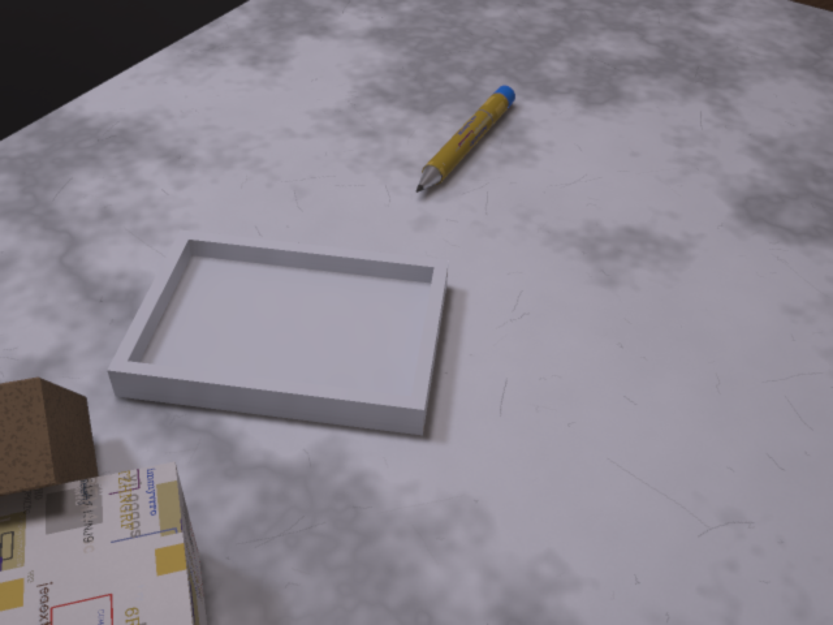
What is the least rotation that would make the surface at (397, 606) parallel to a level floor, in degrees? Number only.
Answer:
0
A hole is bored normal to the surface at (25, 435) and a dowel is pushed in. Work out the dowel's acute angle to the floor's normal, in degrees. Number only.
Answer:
37
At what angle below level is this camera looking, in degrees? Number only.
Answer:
44
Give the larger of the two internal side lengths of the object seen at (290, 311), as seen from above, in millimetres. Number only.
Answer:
105
